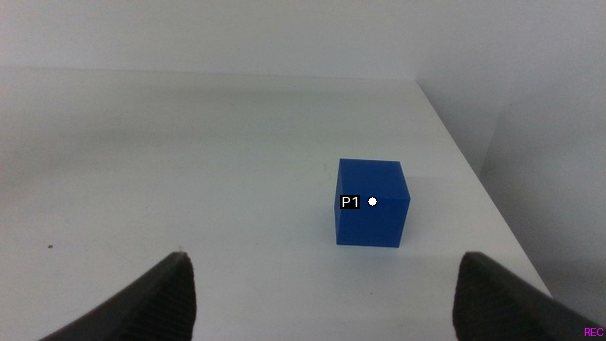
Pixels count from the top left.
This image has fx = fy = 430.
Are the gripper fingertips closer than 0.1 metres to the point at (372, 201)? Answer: no
